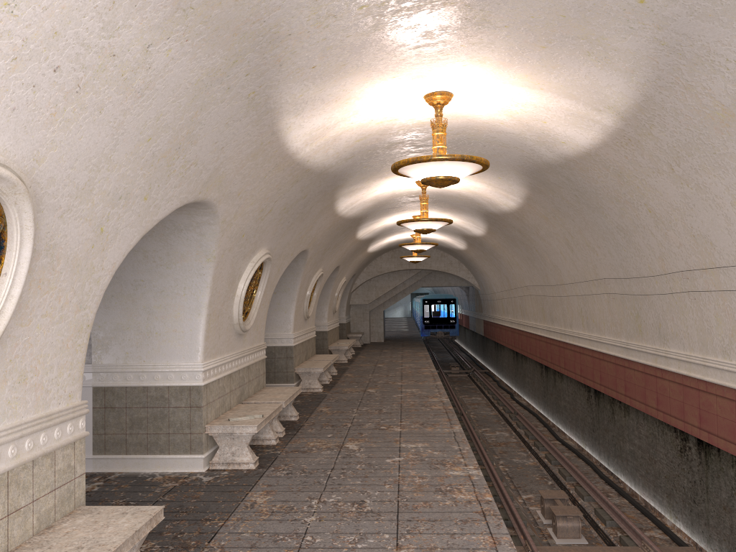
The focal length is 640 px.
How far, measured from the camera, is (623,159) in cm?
661

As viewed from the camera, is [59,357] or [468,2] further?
[468,2]

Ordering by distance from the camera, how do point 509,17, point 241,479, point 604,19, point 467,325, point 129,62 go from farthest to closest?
point 467,325, point 241,479, point 509,17, point 604,19, point 129,62

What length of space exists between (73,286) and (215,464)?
3.75m

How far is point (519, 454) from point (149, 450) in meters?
7.57

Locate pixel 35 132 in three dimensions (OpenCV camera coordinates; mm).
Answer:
(-1669, -720, 3200)

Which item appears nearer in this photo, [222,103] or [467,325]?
[222,103]

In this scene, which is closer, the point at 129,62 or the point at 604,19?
the point at 129,62

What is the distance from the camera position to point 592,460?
11353mm

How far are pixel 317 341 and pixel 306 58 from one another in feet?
49.0

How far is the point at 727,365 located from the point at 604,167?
2430 millimetres

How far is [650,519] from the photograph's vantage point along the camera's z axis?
27.0ft

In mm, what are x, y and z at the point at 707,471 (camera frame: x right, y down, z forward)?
(3819, 2202, 7167)

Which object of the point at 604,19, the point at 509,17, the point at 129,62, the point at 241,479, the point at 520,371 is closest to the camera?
the point at 129,62

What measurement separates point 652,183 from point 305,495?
15.5ft

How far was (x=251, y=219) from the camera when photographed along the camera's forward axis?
24.6 feet

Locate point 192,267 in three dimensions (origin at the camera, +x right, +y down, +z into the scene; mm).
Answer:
(-1935, -91, 7048)

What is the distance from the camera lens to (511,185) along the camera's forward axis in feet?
33.4

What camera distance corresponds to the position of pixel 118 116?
374 centimetres

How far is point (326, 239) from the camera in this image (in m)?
13.0

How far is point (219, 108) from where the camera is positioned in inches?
185

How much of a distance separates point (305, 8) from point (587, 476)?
29.2 ft

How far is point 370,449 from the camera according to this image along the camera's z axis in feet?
26.7
